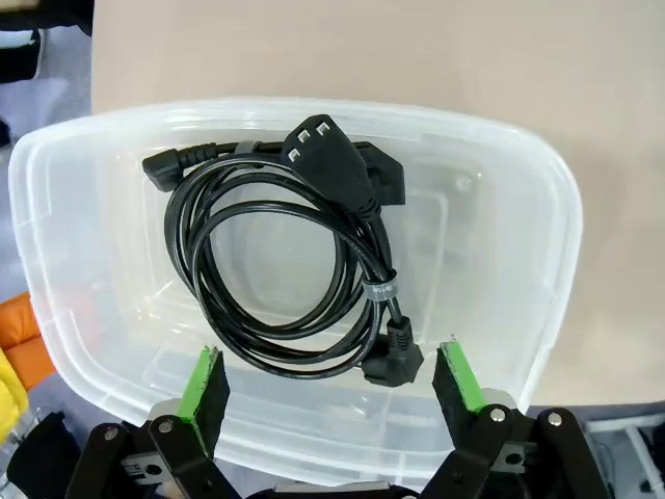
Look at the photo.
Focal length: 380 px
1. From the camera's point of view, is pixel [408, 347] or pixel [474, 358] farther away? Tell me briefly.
Probably pixel [474, 358].
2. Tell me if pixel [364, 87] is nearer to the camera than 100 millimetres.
No.
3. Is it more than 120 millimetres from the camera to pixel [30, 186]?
Yes.
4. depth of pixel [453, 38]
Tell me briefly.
I'd say 209 millimetres.
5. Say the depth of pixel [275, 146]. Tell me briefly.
Roughly 225 millimetres from the viewpoint.
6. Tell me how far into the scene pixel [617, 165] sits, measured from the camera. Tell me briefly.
I'd estimate 209 millimetres.
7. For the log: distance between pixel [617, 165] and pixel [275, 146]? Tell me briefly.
approx 239 millimetres
